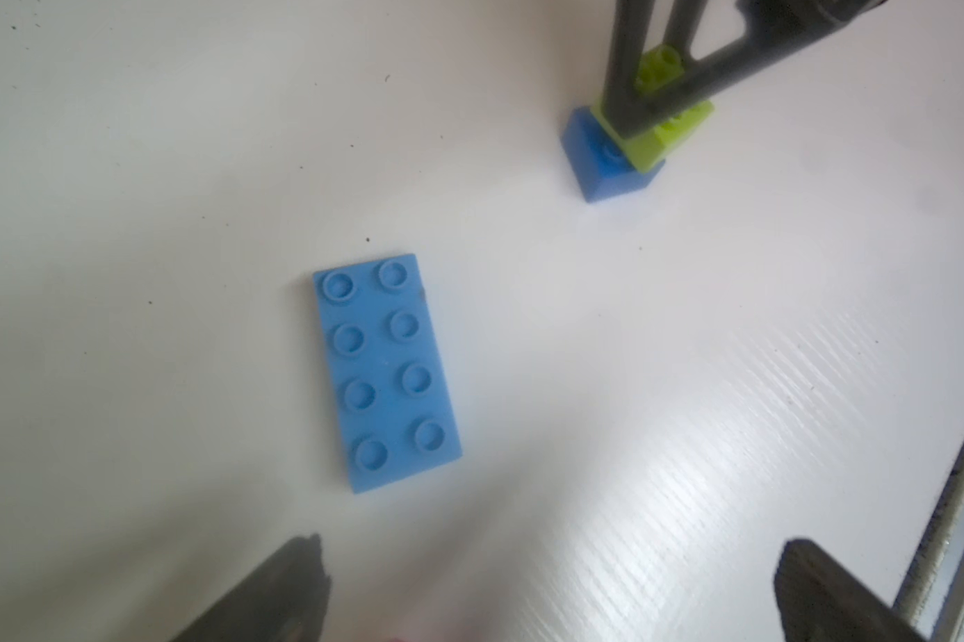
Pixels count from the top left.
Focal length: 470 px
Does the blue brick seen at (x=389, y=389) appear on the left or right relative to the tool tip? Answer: left
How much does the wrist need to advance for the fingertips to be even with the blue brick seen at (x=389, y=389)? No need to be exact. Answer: roughly 5 cm
